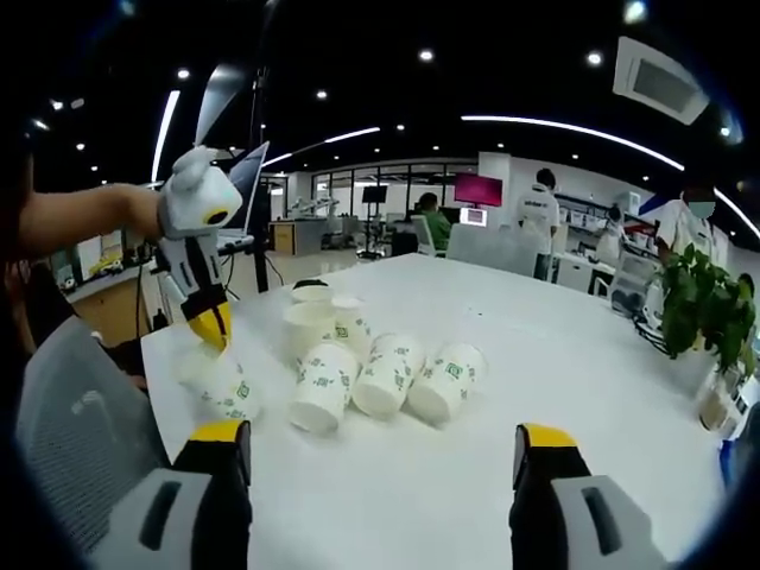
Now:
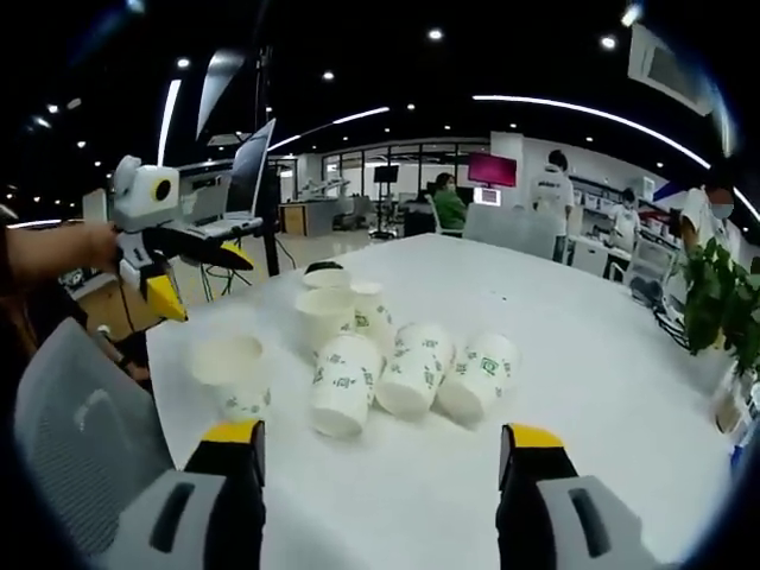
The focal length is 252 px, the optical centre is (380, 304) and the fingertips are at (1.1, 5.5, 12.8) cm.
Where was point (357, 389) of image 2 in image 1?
[335, 390]
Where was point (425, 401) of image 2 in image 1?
[396, 402]
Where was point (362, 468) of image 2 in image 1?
[337, 464]
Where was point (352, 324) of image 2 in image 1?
[332, 334]
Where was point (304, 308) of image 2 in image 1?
[291, 319]
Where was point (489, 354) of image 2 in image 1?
[455, 360]
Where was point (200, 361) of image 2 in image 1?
[190, 366]
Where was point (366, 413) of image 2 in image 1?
[342, 412]
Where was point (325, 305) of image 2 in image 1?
[310, 317]
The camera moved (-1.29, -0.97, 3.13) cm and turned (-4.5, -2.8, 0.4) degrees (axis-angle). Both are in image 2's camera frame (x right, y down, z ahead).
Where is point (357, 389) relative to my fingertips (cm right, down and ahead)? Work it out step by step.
In image 1: (335, 390)
Lens distortion: small
Corrected for the turn = (335, 390) rotated by (4.5, 2.8, -0.4) degrees = (349, 368)
Parallax in y = 368 - 389 = -21 px
Pixels from centre = 368 - 304 = 64 px
Depth = (focal length * move down - pixels from centre * move ahead) / parallax = (252 * (-0.97) - 64 * 3.13) / (-21) = (-244.44 - 200.32) / (-21) = -444.76 / (-21) = 21.2 cm
Right of the camera ≈ -2.0 cm
Down from the camera ≈ 7.5 cm
From the fingertips = (right, down, depth) - fingertips = (-2.0, 7.5, 21.2) - (1.1, 5.5, 12.8) = (-3.1, 2.0, 8.4) cm
Between the fingers? no
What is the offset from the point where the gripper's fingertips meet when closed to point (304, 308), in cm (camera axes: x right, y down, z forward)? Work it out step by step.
In image 1: (291, 319)
Lens distortion: small
Corrected for the turn = (291, 319) rotated by (4.5, 2.8, -0.4) degrees = (305, 300)
Parallax in y = 300 - 308 = -8 px, too small to triangulate
Depth ≈ 28.4 cm
Right of the camera ≈ -8.9 cm
Down from the camera ≈ 0.5 cm
From the fingertips = (right, down, depth) - fingertips = (-8.9, 0.5, 28.4) - (1.1, 5.5, 12.8) = (-10.0, -5.0, 15.6) cm
Between the fingers? no
